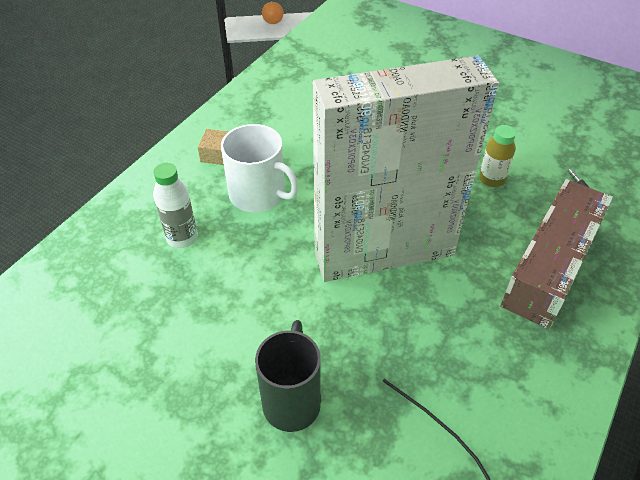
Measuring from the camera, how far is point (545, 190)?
970 millimetres

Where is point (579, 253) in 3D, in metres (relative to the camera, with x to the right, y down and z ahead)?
(0.334, 0.017, 0.800)

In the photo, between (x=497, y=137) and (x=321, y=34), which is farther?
(x=321, y=34)

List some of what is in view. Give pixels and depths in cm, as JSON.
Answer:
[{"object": "box", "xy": [396, 162], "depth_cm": 71.4}]

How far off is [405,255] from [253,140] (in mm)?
292

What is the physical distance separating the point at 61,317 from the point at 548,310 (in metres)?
0.628

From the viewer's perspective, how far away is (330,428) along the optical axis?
718 mm

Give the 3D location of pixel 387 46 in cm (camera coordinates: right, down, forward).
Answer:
(13.4, -38.4, 123.4)

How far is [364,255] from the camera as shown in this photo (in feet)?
2.728

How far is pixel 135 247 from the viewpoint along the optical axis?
2.940 feet

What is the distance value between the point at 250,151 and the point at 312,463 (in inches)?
18.85

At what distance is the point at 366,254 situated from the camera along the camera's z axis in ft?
2.726

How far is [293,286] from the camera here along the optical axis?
2.790 ft

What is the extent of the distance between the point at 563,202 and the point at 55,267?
714 mm

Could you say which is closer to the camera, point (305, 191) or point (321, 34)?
point (305, 191)

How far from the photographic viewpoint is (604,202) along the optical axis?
0.860 meters

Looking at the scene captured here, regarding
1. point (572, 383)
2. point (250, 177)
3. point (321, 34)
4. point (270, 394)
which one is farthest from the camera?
point (321, 34)

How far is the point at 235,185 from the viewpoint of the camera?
2.980 feet
